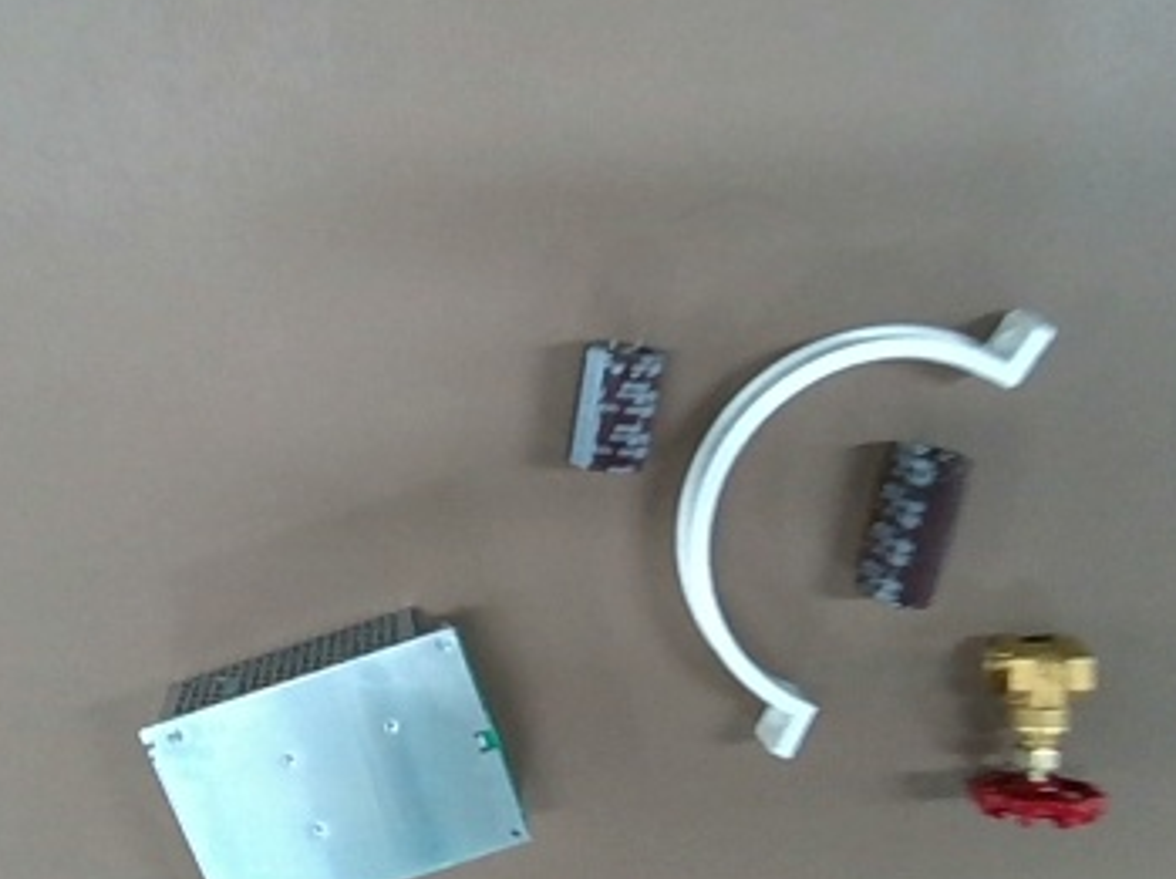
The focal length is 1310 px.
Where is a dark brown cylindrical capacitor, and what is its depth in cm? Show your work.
Location: (924, 476)
Edges: (891, 605), (931, 445)
Span in the image = √((931 - 891)² + (605 - 445)²) = 165 px
Real span ≈ 6.4 cm
Depth = focal length · real span / span in the image = 1310 · 6.4 / 165 = 50.8 cm
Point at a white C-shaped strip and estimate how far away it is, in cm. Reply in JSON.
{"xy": [999, 358], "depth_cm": 49.3}
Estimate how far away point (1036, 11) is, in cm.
48.2
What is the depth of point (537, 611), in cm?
53.9
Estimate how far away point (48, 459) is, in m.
0.515
